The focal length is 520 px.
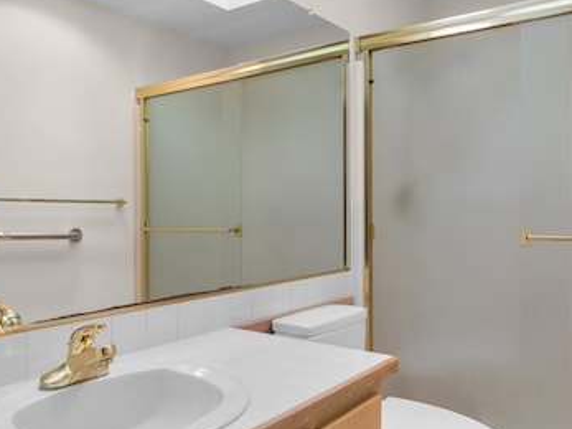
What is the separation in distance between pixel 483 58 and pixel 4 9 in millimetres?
1684

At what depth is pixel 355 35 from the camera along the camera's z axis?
7.52ft

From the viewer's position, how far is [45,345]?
111cm

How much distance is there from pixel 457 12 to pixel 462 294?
5.39ft

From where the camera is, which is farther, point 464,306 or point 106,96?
point 464,306

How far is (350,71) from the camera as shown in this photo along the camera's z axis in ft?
7.43

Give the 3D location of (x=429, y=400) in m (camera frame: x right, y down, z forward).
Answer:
(0.60, 0.78, 2.18)

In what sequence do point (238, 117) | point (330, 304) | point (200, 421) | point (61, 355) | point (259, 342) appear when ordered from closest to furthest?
1. point (200, 421)
2. point (61, 355)
3. point (259, 342)
4. point (238, 117)
5. point (330, 304)

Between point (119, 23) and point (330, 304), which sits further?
point (330, 304)

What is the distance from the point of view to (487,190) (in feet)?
6.78

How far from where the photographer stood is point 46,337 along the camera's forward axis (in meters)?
1.11

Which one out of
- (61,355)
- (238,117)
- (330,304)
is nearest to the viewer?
(61,355)

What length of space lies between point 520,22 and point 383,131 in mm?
641

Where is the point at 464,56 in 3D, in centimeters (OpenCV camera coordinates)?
(70, -62, 211)

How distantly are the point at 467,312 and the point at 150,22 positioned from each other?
157 centimetres

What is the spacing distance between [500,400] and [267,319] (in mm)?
1007

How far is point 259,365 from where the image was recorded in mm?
1169

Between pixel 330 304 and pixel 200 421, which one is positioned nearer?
pixel 200 421

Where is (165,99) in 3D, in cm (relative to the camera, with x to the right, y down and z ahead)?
(-33, -31, 142)

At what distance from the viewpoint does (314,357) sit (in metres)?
1.23

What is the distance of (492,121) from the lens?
2.06 metres

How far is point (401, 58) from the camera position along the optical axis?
2.25m

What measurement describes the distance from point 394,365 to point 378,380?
7 cm
